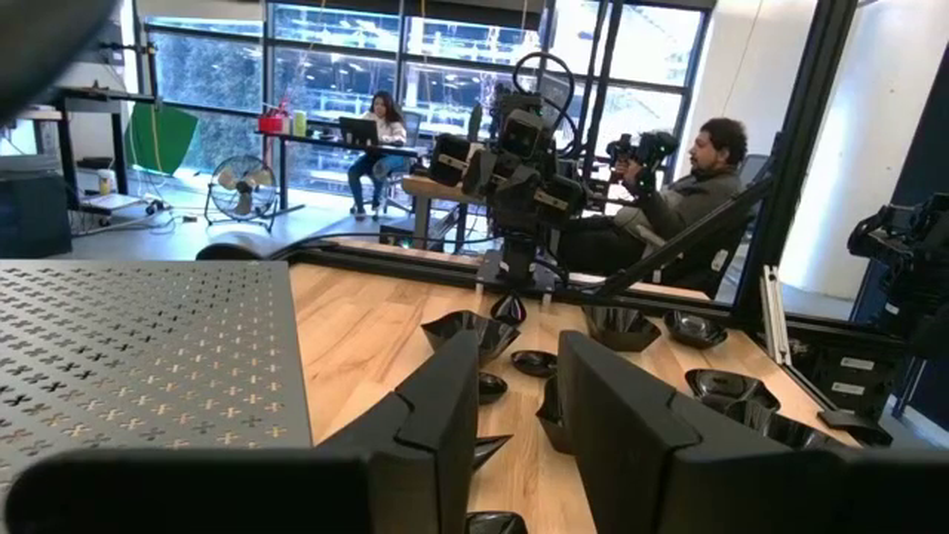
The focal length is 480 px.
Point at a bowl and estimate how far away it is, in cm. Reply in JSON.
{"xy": [620, 327], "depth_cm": 67.7}
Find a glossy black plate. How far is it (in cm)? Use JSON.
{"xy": [697, 333], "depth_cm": 66.4}
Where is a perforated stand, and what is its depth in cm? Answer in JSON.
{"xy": [150, 350], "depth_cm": 22.0}
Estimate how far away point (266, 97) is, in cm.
437.0
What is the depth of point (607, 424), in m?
0.078
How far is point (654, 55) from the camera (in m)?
3.647
